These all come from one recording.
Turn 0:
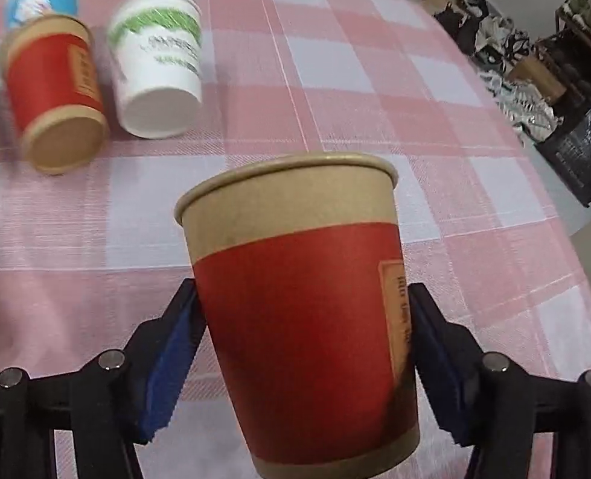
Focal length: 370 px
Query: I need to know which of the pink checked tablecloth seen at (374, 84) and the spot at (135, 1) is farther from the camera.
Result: The pink checked tablecloth seen at (374, 84) is further.
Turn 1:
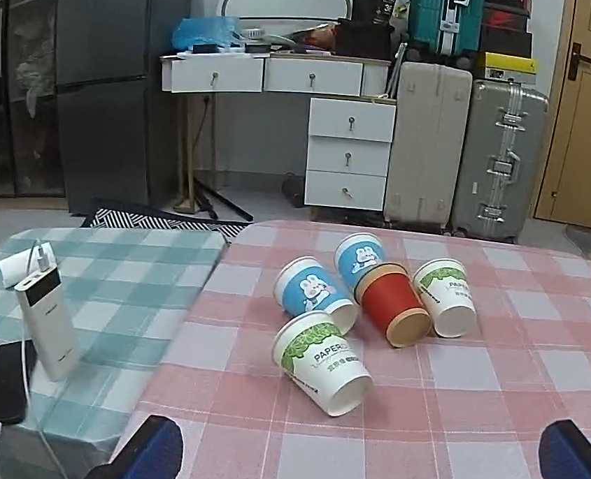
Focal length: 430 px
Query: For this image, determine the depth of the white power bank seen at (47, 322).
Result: It's 510mm away.
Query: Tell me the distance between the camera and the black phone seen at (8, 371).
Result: It's about 528mm away.
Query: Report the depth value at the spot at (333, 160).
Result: 1869mm or so.
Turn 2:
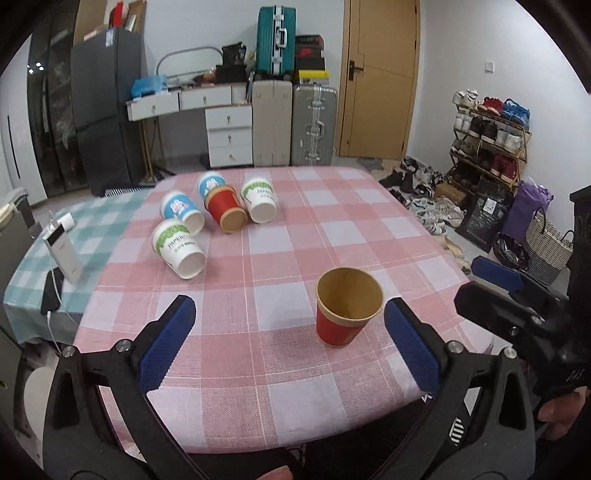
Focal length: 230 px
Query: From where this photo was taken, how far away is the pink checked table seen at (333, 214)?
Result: The pink checked table seen at (333, 214) sits about 514mm away.
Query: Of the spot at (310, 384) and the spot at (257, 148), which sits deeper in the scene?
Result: The spot at (257, 148) lies farther out.
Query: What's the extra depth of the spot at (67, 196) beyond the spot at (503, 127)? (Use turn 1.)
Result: by 365mm
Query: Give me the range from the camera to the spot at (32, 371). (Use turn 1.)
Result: Depth: 543mm.
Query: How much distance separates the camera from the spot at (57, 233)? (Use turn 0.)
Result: Around 187mm.
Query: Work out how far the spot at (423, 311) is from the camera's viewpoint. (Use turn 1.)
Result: I'd say 467mm.
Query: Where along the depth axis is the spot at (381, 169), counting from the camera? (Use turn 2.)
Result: Approximately 2278mm.
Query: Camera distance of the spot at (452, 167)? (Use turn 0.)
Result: Depth: 305mm.
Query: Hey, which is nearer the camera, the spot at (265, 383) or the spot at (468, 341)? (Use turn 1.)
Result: The nearer one is the spot at (265, 383).
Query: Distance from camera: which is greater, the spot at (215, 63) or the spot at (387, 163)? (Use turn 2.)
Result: That's the spot at (387, 163).
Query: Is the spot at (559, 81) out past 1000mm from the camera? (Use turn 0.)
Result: Yes.
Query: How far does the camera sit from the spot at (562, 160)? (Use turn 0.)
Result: Somewhere near 1181mm.
